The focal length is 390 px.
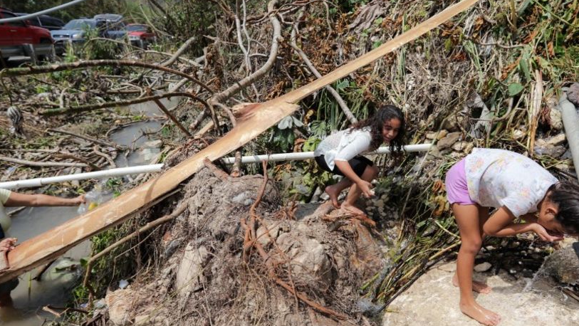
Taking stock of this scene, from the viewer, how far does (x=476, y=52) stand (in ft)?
11.5

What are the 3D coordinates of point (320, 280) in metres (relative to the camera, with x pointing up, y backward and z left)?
(-0.69, -2.27, -0.18)

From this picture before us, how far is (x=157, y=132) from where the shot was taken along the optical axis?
19.1 ft

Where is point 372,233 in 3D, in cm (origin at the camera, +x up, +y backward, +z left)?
(-54, -300, -64)

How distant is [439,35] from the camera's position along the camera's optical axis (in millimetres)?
3741

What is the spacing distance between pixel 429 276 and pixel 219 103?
219 cm

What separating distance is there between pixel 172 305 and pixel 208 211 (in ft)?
2.03

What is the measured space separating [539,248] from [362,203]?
4.26 feet

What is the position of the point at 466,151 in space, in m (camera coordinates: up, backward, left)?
(0.10, -3.07, -1.42)

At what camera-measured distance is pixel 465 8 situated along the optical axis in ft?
11.5

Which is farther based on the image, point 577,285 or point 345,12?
point 345,12

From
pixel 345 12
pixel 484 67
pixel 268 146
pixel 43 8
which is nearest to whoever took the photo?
pixel 484 67

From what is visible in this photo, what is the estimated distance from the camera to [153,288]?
268 cm

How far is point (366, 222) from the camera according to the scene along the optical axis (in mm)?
2963

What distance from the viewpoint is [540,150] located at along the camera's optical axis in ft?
9.57

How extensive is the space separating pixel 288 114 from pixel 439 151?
132cm

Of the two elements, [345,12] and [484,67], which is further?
[345,12]

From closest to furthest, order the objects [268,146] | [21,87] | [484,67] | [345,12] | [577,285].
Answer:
1. [577,285]
2. [484,67]
3. [268,146]
4. [345,12]
5. [21,87]

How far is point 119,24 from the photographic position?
331 inches

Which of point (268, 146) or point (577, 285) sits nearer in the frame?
point (577, 285)

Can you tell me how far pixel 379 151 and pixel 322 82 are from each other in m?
0.77

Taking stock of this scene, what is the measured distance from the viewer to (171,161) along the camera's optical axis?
3.11 m

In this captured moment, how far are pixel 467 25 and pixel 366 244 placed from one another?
2.39 meters
